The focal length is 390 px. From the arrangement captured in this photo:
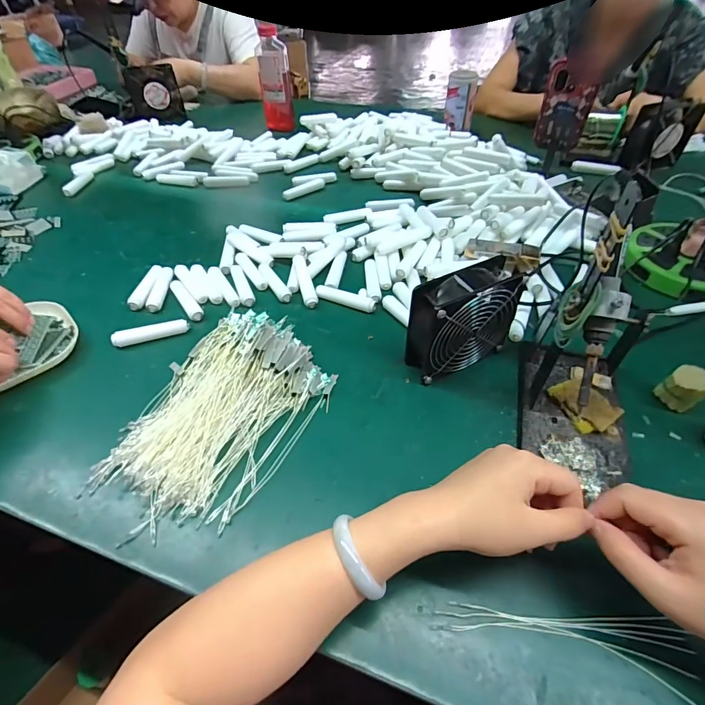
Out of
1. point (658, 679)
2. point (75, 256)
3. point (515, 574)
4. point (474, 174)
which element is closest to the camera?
point (658, 679)

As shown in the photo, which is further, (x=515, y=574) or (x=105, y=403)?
(x=105, y=403)

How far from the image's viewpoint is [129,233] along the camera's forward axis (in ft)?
2.311

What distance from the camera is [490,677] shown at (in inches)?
11.07

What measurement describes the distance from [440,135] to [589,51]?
569mm

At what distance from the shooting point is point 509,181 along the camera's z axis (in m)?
0.736

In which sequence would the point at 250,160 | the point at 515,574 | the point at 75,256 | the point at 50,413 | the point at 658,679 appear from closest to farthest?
1. the point at 658,679
2. the point at 515,574
3. the point at 50,413
4. the point at 75,256
5. the point at 250,160

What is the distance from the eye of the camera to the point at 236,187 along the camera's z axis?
814 mm

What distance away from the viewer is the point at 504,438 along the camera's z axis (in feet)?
1.340

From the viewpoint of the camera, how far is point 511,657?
0.946 feet

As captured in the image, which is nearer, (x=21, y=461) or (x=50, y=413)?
(x=21, y=461)

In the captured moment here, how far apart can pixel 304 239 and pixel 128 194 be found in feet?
1.384

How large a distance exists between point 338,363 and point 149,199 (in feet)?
1.898

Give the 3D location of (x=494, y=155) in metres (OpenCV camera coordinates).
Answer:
(0.268, -0.372, 0.743)

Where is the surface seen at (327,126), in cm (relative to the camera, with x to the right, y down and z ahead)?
(-6.1, -54.4, 94.6)

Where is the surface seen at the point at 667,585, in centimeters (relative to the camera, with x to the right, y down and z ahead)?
(19.6, 14.5, 24.5)

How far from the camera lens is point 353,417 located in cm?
43.0

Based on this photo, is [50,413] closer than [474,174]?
Yes

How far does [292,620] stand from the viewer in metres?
0.259

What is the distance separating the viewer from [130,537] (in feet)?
1.135

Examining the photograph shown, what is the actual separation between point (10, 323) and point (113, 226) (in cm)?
29.8

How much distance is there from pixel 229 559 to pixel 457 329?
11.87 inches

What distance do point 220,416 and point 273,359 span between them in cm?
8.1
